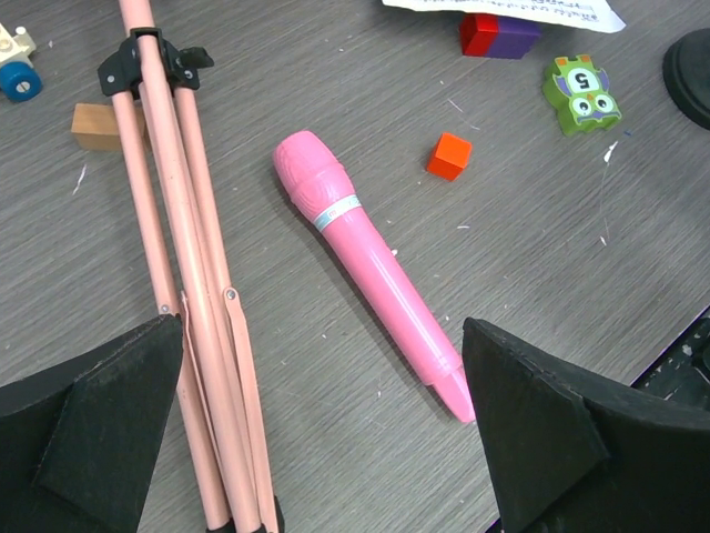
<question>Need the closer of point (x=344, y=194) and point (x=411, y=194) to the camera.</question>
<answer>point (x=344, y=194)</answer>
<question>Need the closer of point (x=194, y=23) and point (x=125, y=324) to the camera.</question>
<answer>point (x=125, y=324)</answer>
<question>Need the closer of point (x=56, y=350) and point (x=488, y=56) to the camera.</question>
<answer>point (x=56, y=350)</answer>
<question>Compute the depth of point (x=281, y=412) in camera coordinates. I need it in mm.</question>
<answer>325 millimetres</answer>
